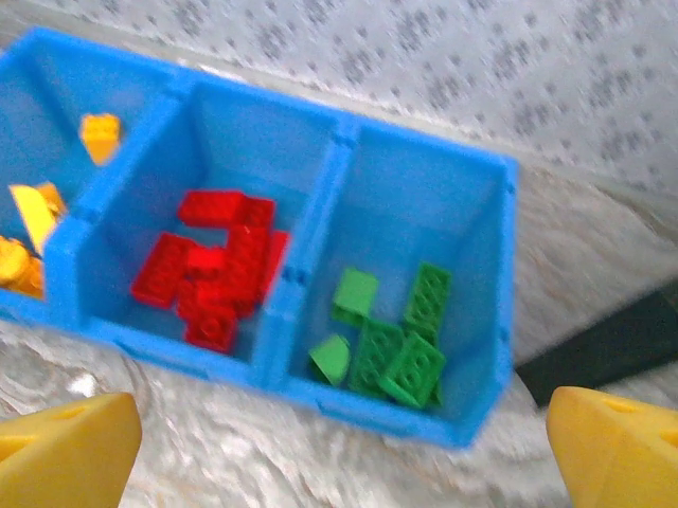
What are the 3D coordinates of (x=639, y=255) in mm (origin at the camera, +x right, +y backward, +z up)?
(346, -474, -1)

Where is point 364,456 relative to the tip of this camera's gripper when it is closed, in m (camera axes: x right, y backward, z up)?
(0.019, -0.237, -0.127)

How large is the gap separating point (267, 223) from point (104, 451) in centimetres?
32.6

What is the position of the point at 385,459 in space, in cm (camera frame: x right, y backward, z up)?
(3.6, -33.1, -16.5)

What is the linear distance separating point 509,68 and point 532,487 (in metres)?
0.43

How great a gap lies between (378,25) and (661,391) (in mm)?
484

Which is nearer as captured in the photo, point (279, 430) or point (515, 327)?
point (279, 430)

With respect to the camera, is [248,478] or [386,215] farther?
[386,215]

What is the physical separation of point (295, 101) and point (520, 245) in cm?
28.7

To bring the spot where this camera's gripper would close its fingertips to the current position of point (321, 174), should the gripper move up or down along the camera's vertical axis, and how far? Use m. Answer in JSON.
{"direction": "up", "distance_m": 0.099}

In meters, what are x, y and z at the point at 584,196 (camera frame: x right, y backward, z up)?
(0.304, -0.511, 0.073)

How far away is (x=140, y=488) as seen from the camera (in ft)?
0.99

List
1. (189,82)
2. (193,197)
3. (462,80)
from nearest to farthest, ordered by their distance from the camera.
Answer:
(189,82), (193,197), (462,80)

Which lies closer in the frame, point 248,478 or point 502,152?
point 248,478

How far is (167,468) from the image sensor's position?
30.9 centimetres

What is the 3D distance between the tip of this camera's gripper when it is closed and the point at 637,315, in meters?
0.23

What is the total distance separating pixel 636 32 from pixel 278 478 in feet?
1.75

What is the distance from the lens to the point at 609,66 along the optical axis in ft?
1.46

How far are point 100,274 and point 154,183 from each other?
8.8 centimetres

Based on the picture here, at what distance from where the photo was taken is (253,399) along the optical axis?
0.34 meters

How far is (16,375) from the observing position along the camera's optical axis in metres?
0.33

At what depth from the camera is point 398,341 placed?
357 millimetres

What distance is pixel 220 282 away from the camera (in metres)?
0.36

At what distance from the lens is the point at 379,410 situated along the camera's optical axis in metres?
0.29

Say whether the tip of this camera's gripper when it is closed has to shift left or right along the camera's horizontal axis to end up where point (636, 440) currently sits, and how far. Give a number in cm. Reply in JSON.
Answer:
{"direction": "right", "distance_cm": 4.7}

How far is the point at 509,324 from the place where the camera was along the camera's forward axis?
28.1cm

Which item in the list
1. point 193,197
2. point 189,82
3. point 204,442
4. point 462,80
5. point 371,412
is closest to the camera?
point 371,412
